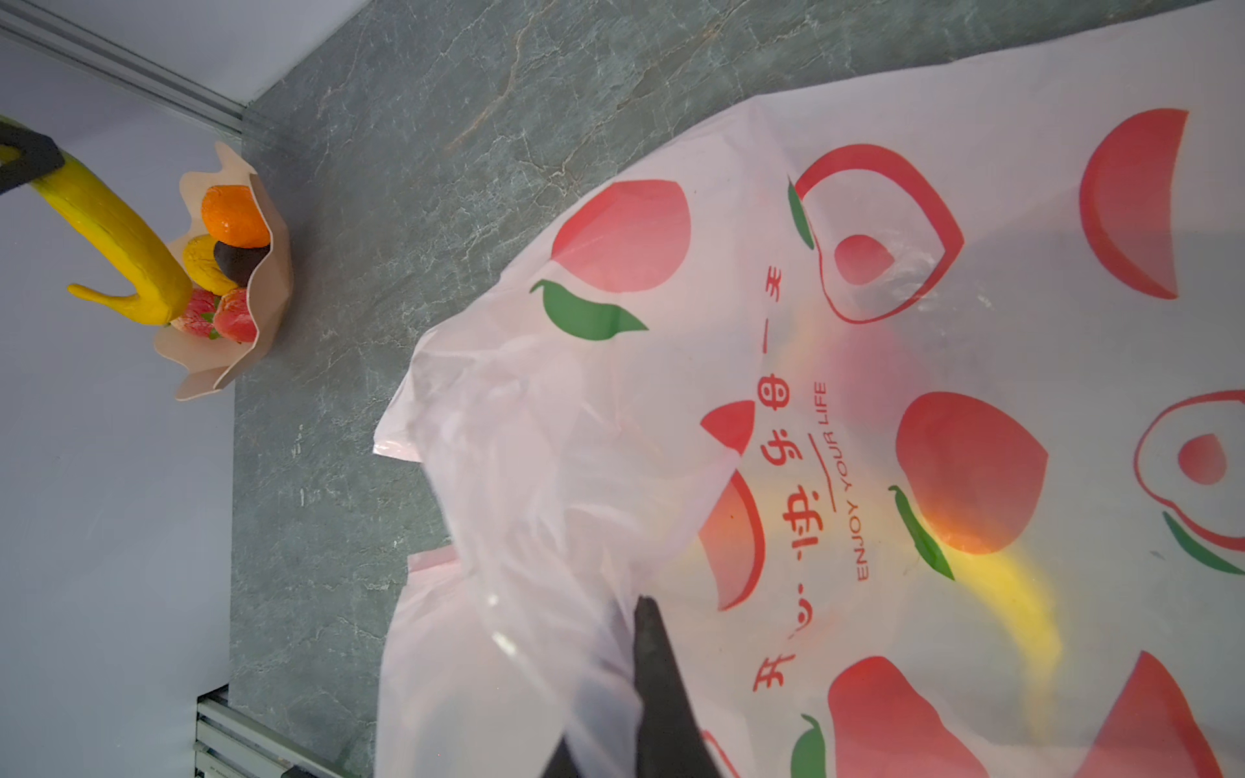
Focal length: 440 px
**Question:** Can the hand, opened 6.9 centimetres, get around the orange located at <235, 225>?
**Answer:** Yes.

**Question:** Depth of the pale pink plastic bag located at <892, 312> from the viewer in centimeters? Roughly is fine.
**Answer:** The pale pink plastic bag located at <892, 312> sits about 19 centimetres away.

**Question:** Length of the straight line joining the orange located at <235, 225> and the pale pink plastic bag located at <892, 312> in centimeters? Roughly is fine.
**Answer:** They're about 57 centimetres apart.

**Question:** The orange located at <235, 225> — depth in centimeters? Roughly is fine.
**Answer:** The camera is 43 centimetres from the orange located at <235, 225>.

